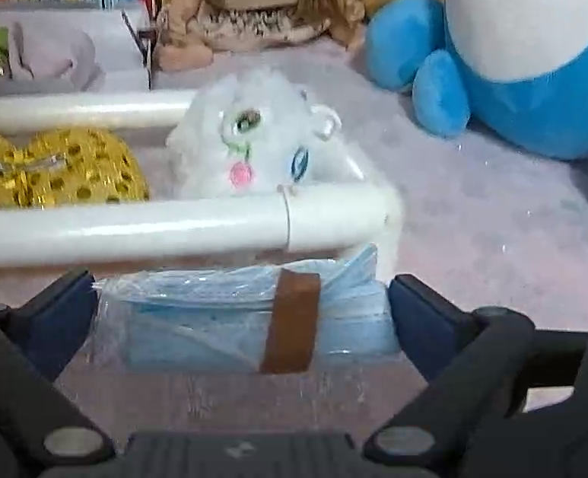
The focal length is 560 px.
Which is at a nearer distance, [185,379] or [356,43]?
[185,379]

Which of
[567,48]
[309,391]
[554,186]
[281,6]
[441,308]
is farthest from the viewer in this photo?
[281,6]

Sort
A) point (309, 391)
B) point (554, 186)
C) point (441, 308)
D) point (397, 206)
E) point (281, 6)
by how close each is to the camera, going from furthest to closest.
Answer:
point (281, 6), point (554, 186), point (397, 206), point (309, 391), point (441, 308)

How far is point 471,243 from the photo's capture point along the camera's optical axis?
25.7cm

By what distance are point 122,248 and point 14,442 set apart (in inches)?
5.04

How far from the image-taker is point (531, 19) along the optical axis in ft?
0.918

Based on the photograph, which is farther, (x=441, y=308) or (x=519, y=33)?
(x=519, y=33)

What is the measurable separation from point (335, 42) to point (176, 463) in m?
0.490

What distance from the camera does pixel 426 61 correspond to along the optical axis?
1.156 feet

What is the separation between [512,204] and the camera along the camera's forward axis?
0.932 ft

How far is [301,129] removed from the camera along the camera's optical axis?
9.01 inches

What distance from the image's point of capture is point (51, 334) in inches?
4.13

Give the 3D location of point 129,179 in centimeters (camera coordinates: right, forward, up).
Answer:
(-7.0, 23.3, 2.4)

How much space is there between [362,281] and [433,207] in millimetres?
156

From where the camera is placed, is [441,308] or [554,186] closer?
[441,308]

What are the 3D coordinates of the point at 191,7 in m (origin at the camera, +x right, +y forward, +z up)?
(-0.084, 0.438, 0.191)

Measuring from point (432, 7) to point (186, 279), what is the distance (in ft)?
1.077

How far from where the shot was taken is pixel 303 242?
0.645 feet

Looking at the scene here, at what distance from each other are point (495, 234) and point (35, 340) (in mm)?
220

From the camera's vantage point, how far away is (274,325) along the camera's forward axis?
0.128 meters

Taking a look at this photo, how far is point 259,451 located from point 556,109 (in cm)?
29.0

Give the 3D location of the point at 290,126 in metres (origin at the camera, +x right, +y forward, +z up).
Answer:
(-0.001, 0.228, 0.046)

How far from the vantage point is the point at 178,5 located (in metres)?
0.435
